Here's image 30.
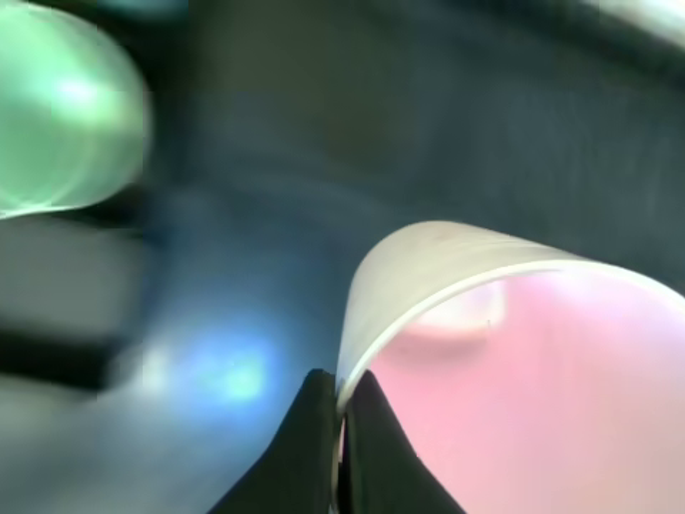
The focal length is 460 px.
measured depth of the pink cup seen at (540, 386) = 13.6 cm
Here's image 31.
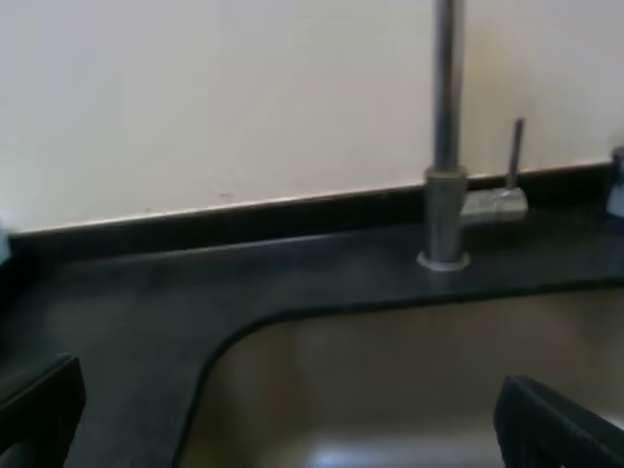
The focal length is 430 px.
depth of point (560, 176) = 49.9 cm
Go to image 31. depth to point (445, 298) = 39.5 cm
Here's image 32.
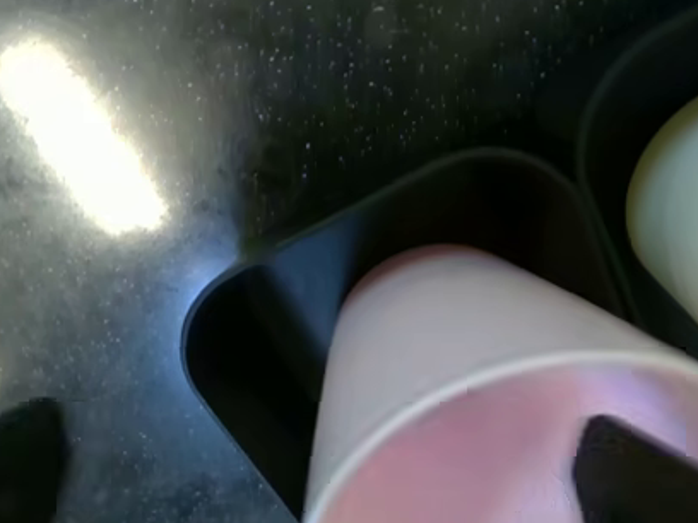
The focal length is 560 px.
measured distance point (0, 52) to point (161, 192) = 5.2 cm
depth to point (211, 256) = 15.4 cm
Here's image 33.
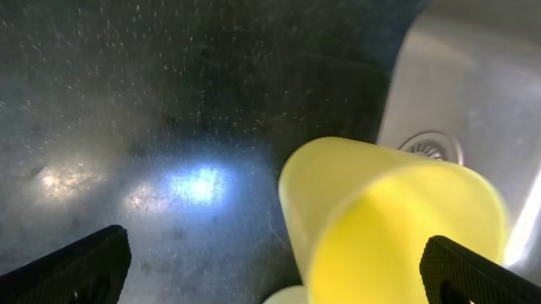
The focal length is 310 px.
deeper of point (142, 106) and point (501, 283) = point (142, 106)
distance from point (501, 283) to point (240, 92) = 13.4 cm
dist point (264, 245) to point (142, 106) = 10.9 cm
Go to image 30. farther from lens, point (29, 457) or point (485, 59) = point (485, 59)
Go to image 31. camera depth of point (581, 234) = 46.1 cm
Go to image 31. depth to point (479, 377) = 43.4 cm
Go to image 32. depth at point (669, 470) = 7.7 cm
